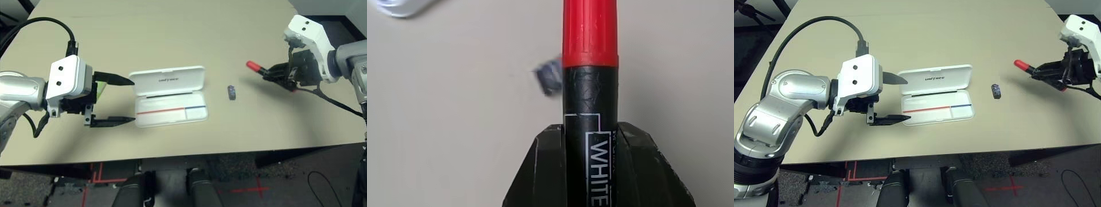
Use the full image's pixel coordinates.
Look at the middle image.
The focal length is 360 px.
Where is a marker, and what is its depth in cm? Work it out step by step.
Pixel: (591, 16)
Edge pixels: (564, 124), (616, 124)
Apparent size = 616 - 564 = 52 px
Physical size: about 1.6 cm
Depth = focal length * physical size / apparent size = 360 * 1.6 / 52 = 11.1 cm
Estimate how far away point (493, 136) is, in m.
0.214
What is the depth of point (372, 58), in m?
0.217
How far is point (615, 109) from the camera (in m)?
0.112
